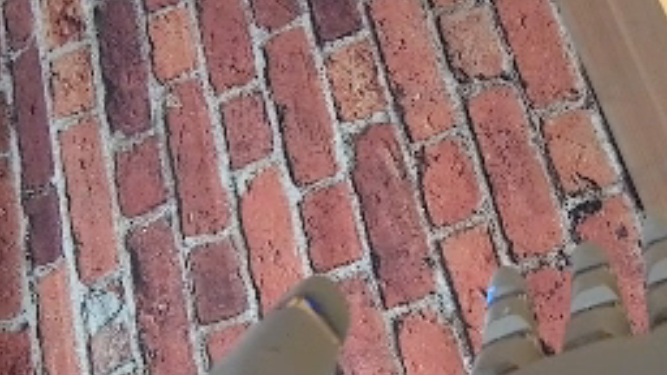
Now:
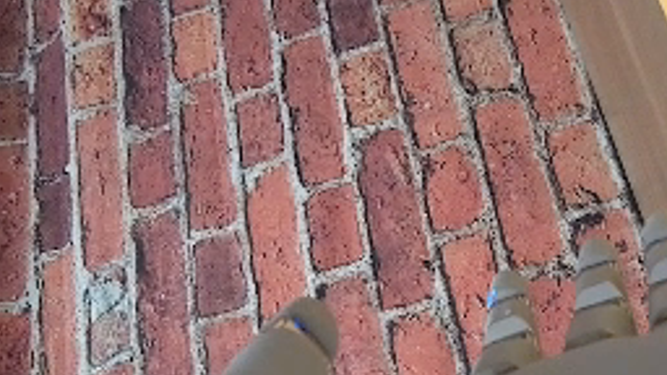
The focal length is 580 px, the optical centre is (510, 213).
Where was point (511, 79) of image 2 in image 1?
[503, 66]
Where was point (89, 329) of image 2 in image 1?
[89, 342]
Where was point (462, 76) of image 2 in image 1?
[452, 65]
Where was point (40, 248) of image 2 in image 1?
[32, 263]
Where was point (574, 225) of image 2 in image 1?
[573, 213]
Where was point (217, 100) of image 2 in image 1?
[200, 100]
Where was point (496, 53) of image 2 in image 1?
[485, 39]
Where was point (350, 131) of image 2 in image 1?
[340, 127]
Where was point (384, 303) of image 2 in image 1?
[386, 302]
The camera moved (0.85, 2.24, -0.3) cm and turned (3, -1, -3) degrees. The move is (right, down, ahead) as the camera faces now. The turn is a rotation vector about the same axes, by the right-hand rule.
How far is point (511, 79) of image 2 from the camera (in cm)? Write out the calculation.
In image 1: (503, 66)
Lens distortion: small, but non-square pixels can throw off triangulation
Estimated depth: about 64.9 cm
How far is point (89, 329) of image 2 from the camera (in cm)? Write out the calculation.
In image 1: (89, 342)
Lens distortion: small, but non-square pixels can throw off triangulation
Estimated depth: about 63.5 cm
